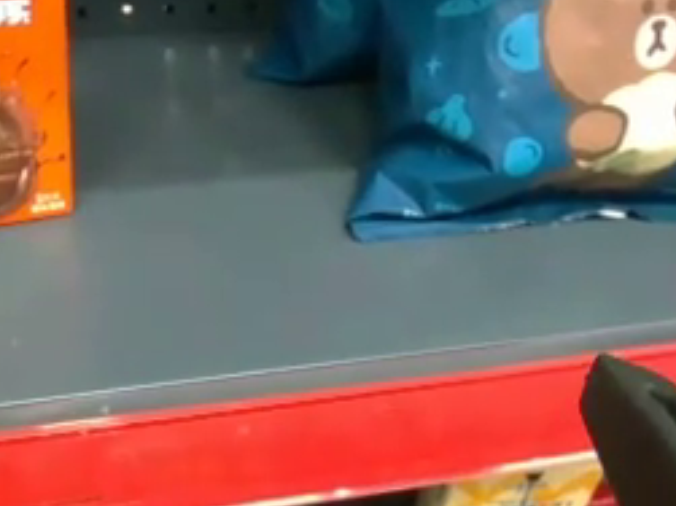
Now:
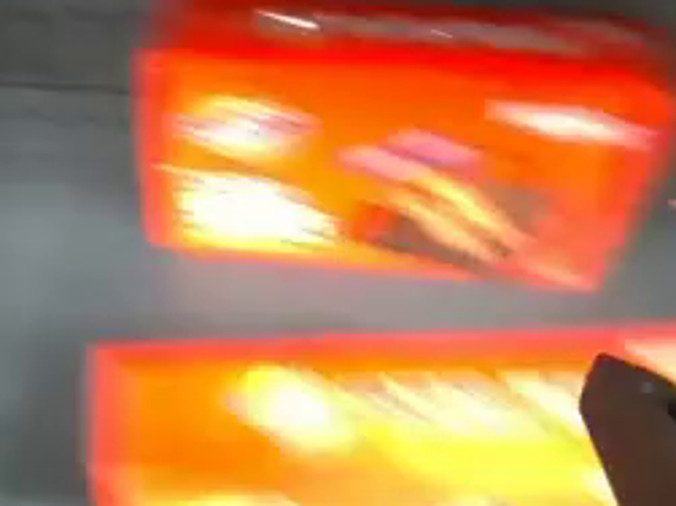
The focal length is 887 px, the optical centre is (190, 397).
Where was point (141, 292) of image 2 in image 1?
out of view
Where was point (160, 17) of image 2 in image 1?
out of view
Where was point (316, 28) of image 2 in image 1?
out of view
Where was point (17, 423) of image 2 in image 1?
out of view
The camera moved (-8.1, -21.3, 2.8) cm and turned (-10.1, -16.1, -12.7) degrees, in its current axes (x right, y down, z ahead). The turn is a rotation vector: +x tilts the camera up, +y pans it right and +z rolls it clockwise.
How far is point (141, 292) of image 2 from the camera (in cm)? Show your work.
Match in image 1: out of view, so can't triangulate
Depth by eye: about 41.2 cm
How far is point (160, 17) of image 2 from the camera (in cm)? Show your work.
Match in image 1: out of view, so can't triangulate
Depth by eye: about 34.8 cm
